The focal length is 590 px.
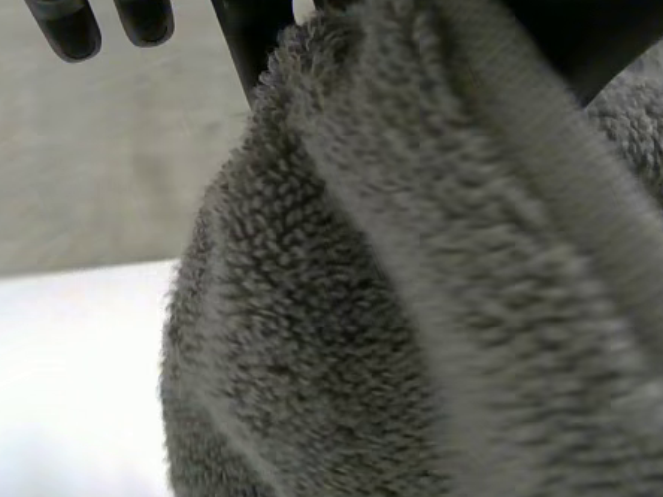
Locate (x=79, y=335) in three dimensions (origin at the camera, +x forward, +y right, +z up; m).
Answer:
(0.485, -0.208, -0.071)

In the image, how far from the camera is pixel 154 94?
2.044 ft

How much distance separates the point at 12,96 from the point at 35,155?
6.2 cm

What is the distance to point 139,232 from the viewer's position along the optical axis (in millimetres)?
658

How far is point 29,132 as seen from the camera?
0.575 metres

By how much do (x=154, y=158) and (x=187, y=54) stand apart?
0.120 m

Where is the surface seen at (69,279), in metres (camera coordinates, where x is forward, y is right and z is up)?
(0.605, -0.271, -0.032)

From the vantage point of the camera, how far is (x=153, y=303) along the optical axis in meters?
0.557

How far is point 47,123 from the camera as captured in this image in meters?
0.580

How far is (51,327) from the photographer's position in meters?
0.495

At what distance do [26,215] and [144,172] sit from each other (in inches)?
4.99

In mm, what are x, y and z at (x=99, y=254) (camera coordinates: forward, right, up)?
(643, -256, -6)

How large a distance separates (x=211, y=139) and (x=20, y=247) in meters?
0.232

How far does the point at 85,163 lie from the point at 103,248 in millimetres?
96

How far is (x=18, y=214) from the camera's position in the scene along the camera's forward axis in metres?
0.591

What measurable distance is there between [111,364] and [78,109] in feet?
0.954

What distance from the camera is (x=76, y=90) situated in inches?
23.02

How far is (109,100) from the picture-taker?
1.977 feet
